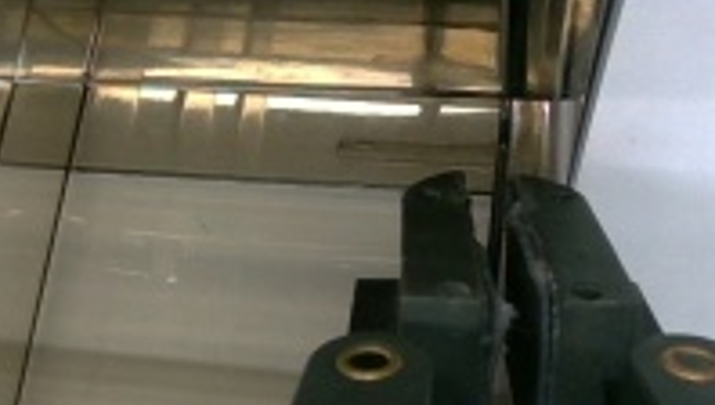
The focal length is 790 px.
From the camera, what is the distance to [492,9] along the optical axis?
114 millimetres

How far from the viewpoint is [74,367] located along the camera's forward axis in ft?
0.40

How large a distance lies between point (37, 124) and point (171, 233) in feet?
0.10

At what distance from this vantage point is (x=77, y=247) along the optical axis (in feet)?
0.41

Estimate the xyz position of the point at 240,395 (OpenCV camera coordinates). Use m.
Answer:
(-0.016, 0.027, 0.111)

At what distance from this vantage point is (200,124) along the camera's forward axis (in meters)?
0.13

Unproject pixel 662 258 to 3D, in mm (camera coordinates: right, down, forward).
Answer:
(46, 8, 115)

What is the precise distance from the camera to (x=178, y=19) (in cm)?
13.2

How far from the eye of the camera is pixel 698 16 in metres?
0.12

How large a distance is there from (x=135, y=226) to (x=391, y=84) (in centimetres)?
4.5

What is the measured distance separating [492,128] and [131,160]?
0.06 meters

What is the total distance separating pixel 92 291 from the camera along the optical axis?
0.405 feet

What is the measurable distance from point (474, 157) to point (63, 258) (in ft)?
0.22

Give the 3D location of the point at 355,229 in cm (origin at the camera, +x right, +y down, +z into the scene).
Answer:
(0.0, 0.4, 11.4)

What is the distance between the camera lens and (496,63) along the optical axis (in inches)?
4.50

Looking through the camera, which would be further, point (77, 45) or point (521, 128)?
point (77, 45)

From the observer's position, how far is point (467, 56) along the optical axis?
0.12 meters

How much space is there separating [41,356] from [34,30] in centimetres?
5.5
